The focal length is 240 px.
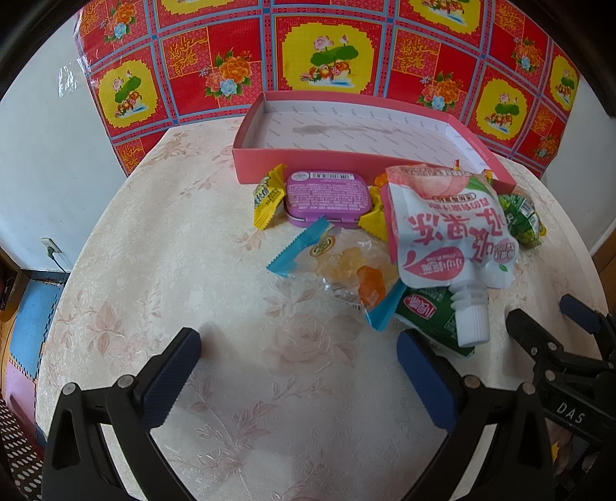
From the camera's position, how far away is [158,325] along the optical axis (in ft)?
0.373

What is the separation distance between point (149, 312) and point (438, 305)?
155mm

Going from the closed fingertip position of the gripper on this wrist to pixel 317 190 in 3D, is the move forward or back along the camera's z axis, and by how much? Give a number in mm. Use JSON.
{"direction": "forward", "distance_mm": 20}

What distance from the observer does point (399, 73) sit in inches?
8.41

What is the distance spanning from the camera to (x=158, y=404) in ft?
0.203

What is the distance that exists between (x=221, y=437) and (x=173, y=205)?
16.6 centimetres

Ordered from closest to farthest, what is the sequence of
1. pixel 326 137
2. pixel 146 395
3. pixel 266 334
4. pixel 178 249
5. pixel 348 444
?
pixel 146 395, pixel 348 444, pixel 266 334, pixel 178 249, pixel 326 137

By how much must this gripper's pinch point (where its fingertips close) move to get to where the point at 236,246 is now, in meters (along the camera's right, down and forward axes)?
(-0.038, -0.045, 0.014)

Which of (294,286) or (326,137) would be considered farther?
(326,137)

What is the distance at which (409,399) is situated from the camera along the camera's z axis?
0.093m

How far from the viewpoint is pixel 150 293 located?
4.91 inches

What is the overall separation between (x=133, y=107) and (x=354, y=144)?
12.92 inches

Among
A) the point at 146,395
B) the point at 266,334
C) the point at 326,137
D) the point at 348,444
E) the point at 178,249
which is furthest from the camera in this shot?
the point at 326,137

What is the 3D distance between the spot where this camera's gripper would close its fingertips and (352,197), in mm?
87

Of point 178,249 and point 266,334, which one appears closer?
point 266,334

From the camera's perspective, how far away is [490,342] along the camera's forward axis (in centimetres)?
10.6

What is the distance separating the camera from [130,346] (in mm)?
105

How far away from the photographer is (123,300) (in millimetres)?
120

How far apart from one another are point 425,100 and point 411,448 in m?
0.381

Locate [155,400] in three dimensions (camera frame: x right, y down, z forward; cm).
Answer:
(-4.9, 4.8, 6.0)

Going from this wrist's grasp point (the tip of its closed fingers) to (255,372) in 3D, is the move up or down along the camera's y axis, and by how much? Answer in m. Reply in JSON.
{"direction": "down", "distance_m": 0.018}

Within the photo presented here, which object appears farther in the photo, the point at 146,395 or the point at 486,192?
the point at 486,192

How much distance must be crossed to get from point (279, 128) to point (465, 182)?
0.207m

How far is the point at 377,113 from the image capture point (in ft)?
0.872

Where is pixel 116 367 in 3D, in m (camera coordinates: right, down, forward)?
(-0.105, 0.060, 0.097)

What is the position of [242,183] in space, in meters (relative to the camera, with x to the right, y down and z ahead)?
(-0.046, -0.065, 0.180)

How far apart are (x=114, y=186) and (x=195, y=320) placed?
1.459 ft
